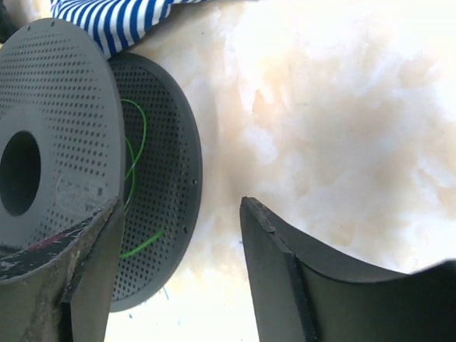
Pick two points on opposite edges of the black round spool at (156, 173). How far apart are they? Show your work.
Physical span: about 15.4 cm
Endpoints: (156, 64), (156, 291)
Span in pixels = 291 - 64 = 227 px
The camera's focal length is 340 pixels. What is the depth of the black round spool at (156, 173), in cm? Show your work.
Distance = focal length * physical span / span in pixels = 340 * 15.4 / 227 = 23.1 cm
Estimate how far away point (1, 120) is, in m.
0.23
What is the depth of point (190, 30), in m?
0.23
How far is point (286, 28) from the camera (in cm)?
18.5
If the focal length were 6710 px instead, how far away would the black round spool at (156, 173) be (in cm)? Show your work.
Distance = focal length * physical span / span in pixels = 6710 * 15.4 / 227 = 455.2 cm
